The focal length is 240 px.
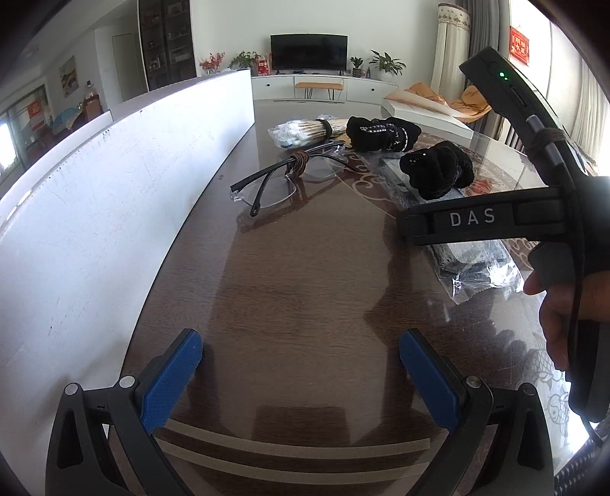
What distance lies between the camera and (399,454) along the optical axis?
7.6 cm

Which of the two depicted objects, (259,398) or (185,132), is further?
(185,132)

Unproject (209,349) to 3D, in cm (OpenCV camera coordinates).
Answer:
(-4.8, 4.5, 11.4)

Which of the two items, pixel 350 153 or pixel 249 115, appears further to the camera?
pixel 249 115

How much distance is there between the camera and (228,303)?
0.13 metres

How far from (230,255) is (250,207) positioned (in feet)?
0.18

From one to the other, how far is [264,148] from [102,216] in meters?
0.23

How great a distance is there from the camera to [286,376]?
0.345ft

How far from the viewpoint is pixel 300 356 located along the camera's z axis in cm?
11.2

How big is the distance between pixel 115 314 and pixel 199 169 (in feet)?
0.49

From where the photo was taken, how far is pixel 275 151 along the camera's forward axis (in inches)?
10.23

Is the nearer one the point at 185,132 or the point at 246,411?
the point at 246,411

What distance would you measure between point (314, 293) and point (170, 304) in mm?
90

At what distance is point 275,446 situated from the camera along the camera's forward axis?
0.08m

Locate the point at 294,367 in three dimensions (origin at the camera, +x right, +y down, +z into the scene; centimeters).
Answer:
(-0.2, 5.1, 10.8)

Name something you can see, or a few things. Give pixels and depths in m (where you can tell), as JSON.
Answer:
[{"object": "glasses", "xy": [282, 179]}, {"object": "long white board", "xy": [114, 198], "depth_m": 0.092}]

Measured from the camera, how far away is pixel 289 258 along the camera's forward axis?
15.3 cm

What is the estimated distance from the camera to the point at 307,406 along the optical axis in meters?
0.10
